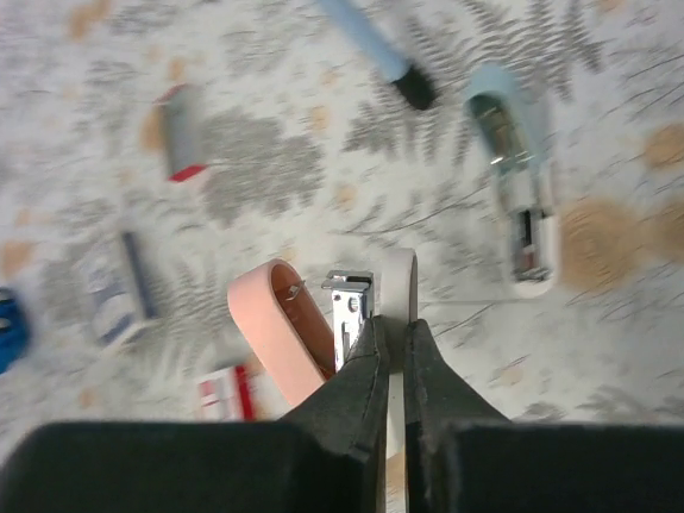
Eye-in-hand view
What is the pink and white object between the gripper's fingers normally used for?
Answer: Fastening sheets of paper together
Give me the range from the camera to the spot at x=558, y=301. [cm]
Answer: 24.4
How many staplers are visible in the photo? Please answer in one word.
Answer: Two
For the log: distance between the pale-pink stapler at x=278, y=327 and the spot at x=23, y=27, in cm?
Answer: 63.6
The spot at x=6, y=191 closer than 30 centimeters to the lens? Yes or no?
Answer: no
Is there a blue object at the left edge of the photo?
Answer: Yes, a blue object is partly visible at the left edge.
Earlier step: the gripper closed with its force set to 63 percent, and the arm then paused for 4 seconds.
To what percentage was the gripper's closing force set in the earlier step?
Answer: The gripper's closing force was set to 63 percent.
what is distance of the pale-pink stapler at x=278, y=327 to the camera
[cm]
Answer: 15.1
